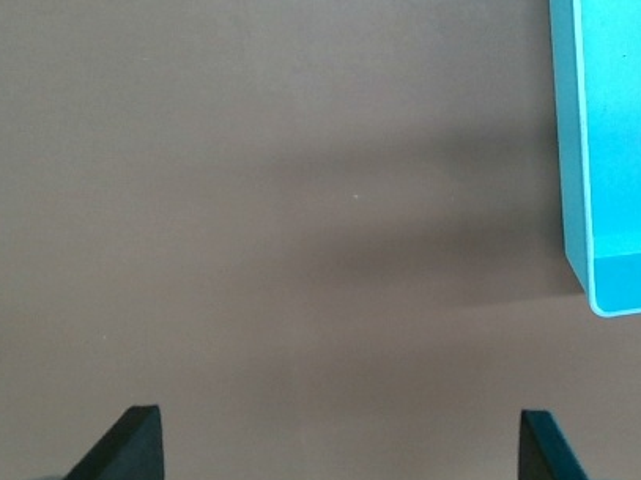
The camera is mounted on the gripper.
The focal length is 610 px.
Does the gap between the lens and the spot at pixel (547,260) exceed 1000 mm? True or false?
false

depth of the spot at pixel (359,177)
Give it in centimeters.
54 cm from the camera.

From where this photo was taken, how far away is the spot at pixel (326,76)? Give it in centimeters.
The spot at pixel (326,76) sits about 52 cm away.

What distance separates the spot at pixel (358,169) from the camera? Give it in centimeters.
Its depth is about 54 cm.

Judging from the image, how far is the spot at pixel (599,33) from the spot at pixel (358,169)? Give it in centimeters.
24 cm or so.

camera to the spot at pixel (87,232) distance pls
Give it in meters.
0.59 m.

